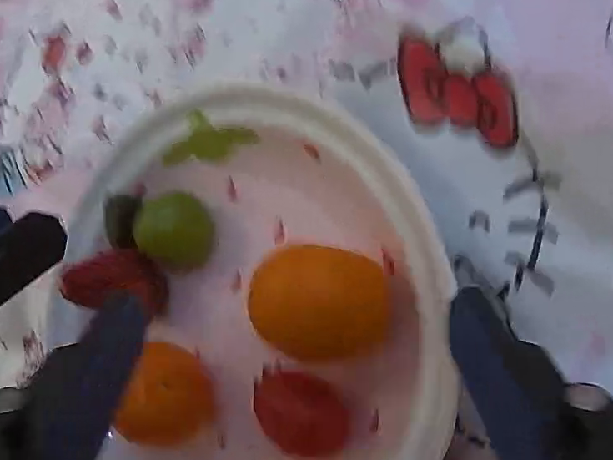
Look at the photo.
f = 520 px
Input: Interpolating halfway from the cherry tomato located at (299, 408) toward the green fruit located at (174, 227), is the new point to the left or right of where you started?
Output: left
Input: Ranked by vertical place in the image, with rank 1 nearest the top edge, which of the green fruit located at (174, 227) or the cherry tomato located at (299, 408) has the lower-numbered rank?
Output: the green fruit
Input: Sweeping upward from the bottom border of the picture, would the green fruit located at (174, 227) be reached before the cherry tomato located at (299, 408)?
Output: no
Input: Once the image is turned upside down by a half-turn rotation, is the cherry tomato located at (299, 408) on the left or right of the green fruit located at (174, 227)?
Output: left
